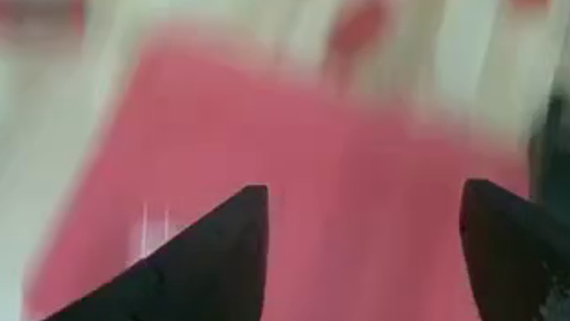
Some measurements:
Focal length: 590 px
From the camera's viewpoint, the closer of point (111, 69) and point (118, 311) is point (118, 311).
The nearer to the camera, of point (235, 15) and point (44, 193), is point (44, 193).
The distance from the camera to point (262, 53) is 430 mm.
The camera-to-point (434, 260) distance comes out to 402 mm.
